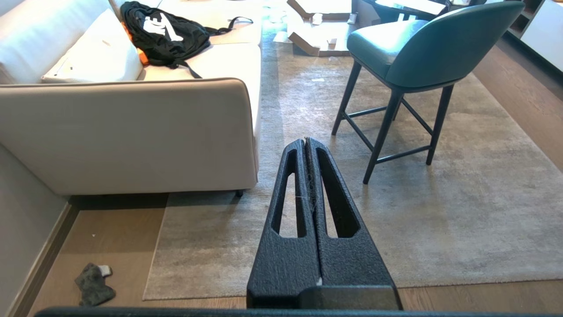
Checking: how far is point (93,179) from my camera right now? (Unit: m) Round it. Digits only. 1.12
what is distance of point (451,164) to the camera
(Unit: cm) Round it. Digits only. 149
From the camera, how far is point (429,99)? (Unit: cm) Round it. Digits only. 183
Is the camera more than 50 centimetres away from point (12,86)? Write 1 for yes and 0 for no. 1
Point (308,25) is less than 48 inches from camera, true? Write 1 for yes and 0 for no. 0
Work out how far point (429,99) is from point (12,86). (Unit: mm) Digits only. 2022
